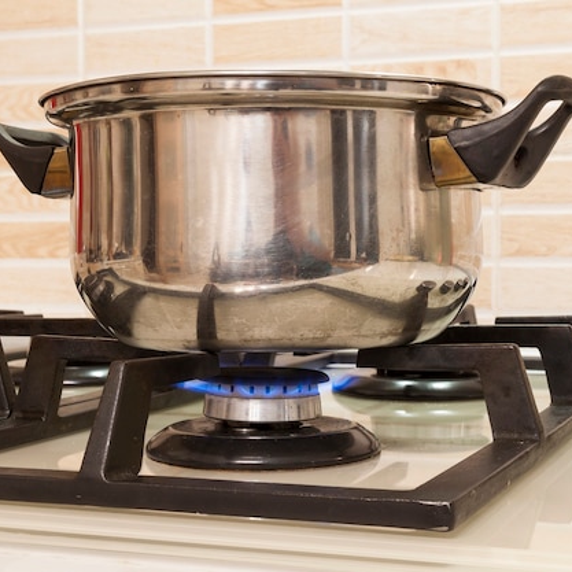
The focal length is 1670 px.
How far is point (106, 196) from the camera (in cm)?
82.7
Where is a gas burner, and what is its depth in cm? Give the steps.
Pixel: (262, 425)
Opposite edges: (150, 442), (364, 428)
Size in pixels = sqrt((364 - 150)^2 + (442 - 428)^2) = 214 px
Actual size ≈ 10.5 cm
Distance from the camera = focal length * actual size / size in pixels = 1670 * 10.5 / 214 = 81.9 cm
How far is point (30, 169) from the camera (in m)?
0.912
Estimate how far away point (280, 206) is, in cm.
78.7
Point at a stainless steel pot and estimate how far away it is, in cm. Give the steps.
Pixel: (280, 200)
Opposite edges: (29, 188), (535, 172)
Size in pixels = sqrt((535 - 29)^2 + (188 - 172)^2) = 506 px
Actual size ≈ 24.4 cm
Distance from the camera = focal length * actual size / size in pixels = 1670 * 24.4 / 506 = 80.5 cm
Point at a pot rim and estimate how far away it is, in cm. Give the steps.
Pixel: (265, 91)
Opposite edges: (39, 99), (495, 91)
Size in pixels = sqrt((495 - 39)^2 + (99 - 91)^2) = 456 px
Actual size ≈ 21.6 cm
Distance from the camera = focal length * actual size / size in pixels = 1670 * 21.6 / 456 = 79.1 cm
